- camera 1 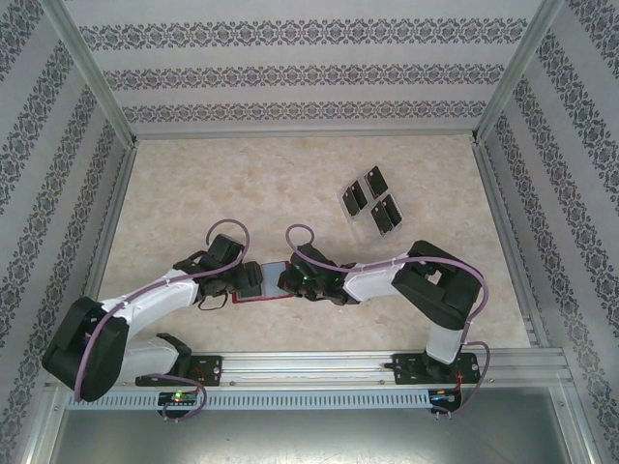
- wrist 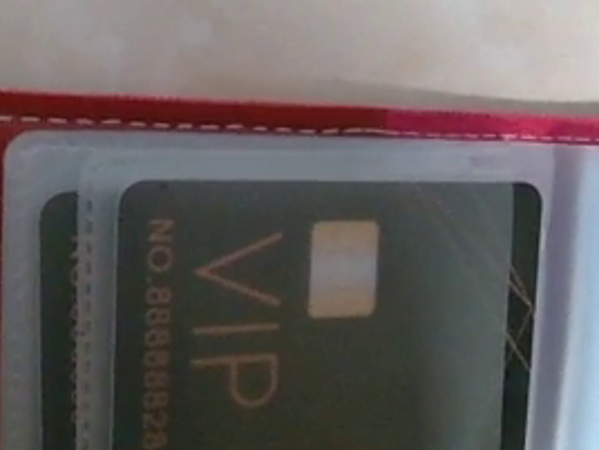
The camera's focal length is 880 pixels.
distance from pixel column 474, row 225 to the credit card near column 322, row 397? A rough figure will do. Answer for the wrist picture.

28 millimetres.

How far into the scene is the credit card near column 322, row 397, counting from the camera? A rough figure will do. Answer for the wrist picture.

105 millimetres.

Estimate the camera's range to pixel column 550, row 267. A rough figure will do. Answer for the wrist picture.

119 millimetres.

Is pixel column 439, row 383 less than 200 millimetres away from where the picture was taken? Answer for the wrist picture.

Yes.

